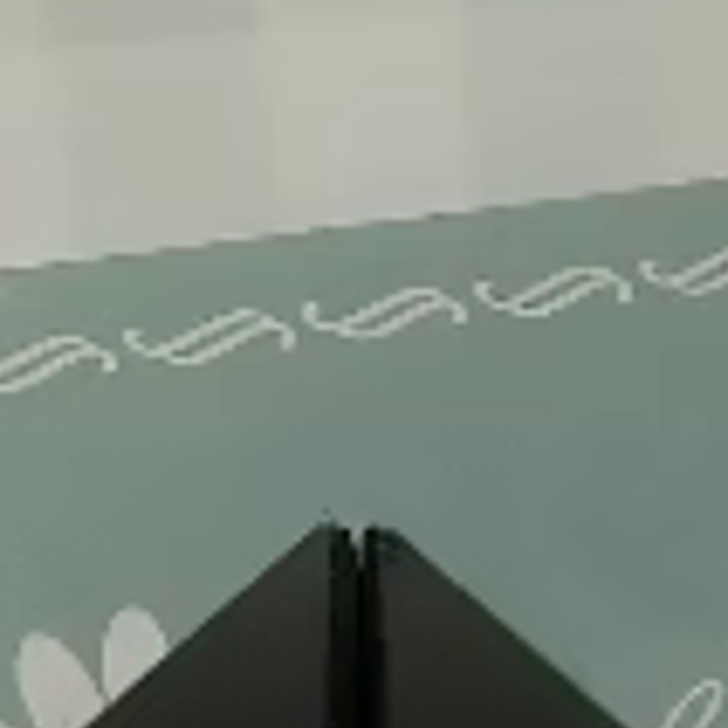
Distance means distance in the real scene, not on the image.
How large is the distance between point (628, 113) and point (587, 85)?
0.010m

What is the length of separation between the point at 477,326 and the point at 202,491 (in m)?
0.065

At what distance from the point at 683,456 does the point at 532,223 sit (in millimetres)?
62

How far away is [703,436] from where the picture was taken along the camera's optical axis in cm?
35.0

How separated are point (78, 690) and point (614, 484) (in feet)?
0.389

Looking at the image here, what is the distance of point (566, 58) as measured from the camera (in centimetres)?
32.5

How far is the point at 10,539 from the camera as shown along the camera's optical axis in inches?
12.91

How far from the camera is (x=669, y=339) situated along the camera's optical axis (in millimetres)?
343

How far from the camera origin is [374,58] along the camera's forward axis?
1.044 feet

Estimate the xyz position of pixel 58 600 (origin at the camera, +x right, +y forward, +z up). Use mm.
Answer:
(-61, 332, -48)

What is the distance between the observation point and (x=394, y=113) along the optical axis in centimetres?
32.2

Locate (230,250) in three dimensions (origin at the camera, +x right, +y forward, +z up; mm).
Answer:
(-26, 322, 22)

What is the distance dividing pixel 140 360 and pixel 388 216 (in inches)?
2.22

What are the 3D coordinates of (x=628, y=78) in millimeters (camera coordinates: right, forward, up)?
(53, 328, 57)

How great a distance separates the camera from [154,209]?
318mm

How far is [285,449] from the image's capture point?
33.4 centimetres

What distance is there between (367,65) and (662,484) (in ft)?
0.358

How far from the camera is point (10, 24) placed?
11.98 inches
